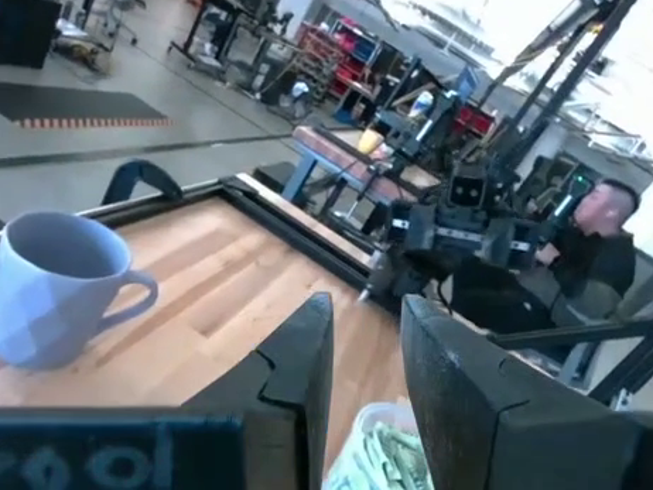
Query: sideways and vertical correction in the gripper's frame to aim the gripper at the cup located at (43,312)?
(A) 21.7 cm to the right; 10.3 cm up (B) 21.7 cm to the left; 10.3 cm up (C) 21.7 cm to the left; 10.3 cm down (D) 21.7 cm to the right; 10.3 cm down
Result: C
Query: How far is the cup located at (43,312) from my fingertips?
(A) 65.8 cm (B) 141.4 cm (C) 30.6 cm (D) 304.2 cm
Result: C
